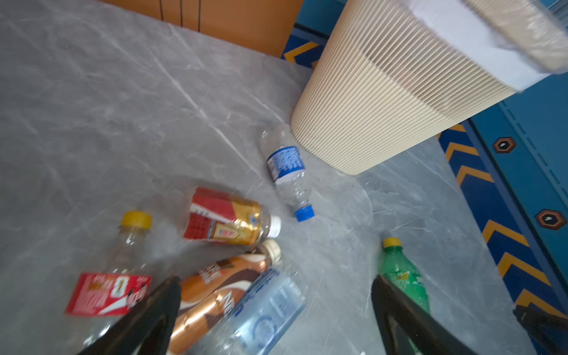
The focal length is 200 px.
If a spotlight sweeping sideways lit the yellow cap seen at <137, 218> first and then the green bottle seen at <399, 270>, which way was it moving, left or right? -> Right.
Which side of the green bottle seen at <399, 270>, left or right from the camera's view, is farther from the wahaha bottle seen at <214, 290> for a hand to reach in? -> Right.
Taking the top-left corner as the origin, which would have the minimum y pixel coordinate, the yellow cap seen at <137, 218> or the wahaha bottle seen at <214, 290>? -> The yellow cap.
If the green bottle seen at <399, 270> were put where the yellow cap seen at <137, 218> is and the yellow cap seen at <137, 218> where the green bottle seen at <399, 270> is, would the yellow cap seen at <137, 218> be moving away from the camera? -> Yes.
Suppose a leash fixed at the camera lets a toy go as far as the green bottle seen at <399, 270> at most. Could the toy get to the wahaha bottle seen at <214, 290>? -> Yes.
